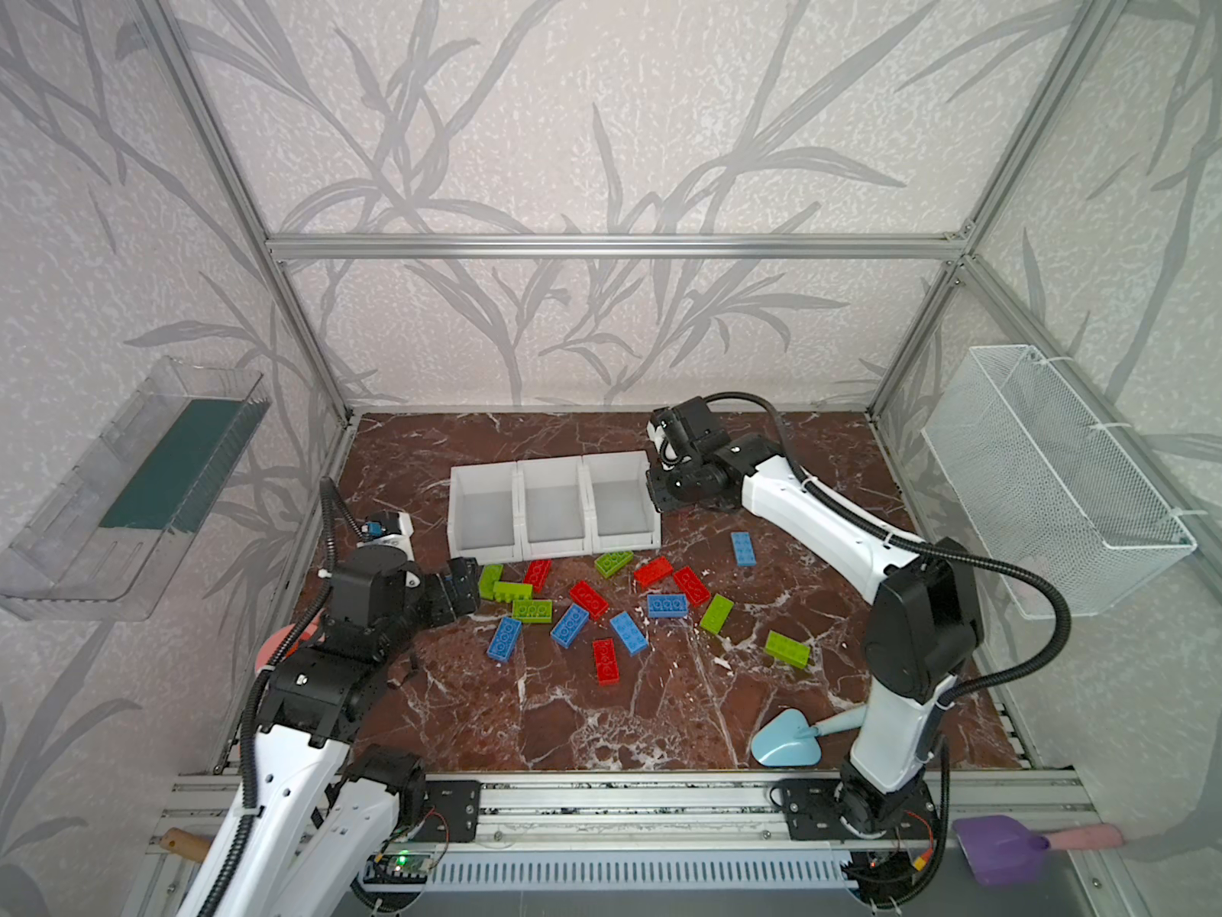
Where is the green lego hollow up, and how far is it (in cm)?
(524, 612), 91.9 cm
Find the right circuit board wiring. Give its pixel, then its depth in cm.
(884, 878), 73.3 cm
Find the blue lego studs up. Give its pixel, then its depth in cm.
(631, 636), 89.3 cm
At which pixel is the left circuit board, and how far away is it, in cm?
(376, 866), 71.1 cm
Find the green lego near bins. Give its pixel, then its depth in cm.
(612, 563), 97.3 cm
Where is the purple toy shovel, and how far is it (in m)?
(998, 850), 0.714 m
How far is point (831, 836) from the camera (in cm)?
72.9
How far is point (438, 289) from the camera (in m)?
1.045
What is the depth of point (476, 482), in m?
1.027
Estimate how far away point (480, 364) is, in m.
1.183
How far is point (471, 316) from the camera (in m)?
1.096
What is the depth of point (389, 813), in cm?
62.1
